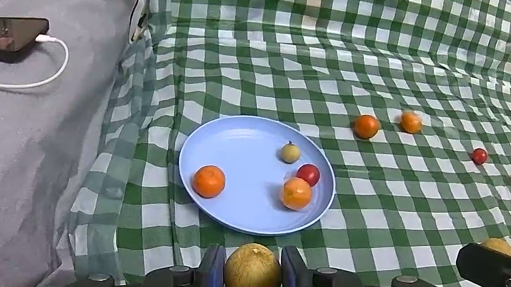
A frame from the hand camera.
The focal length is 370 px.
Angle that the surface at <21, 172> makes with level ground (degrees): 68°
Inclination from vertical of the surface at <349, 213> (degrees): 90°
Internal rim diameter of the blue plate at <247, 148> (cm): 18.3 cm
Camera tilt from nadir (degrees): 46°
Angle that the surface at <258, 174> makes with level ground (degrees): 0°
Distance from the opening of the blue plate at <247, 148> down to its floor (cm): 1.9 cm
